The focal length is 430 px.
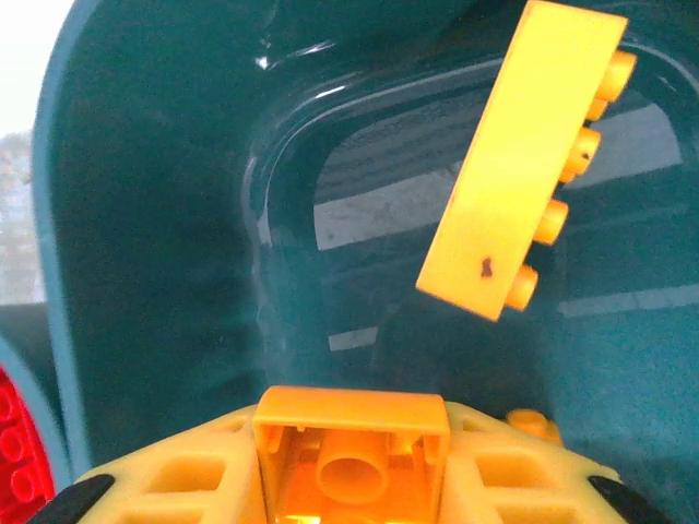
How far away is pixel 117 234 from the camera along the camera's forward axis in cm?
11.0

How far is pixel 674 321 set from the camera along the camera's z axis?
107mm

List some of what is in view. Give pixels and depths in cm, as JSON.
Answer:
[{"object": "teal tubs", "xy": [142, 218], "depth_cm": 11.7}, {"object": "orange brick", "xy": [350, 459], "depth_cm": 7.8}]

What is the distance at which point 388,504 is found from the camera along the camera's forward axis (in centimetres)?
7.5

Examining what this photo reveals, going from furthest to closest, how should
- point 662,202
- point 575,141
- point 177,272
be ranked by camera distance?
point 177,272, point 662,202, point 575,141

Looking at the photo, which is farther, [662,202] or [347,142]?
[347,142]

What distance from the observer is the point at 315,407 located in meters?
0.072

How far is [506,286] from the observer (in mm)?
91

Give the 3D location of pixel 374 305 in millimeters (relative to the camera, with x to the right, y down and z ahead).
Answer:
(8, 12, 134)

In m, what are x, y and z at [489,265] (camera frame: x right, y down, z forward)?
(0.030, 0.000, 0.092)

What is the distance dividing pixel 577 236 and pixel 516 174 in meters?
0.038

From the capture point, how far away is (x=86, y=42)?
0.087m

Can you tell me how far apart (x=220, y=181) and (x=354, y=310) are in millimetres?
59

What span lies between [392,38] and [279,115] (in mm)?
41

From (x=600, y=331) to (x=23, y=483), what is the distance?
0.685 ft

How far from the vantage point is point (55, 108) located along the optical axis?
8.9cm

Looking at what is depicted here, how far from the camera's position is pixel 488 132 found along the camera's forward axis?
0.090 meters

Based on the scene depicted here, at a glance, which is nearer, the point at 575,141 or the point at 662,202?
the point at 575,141
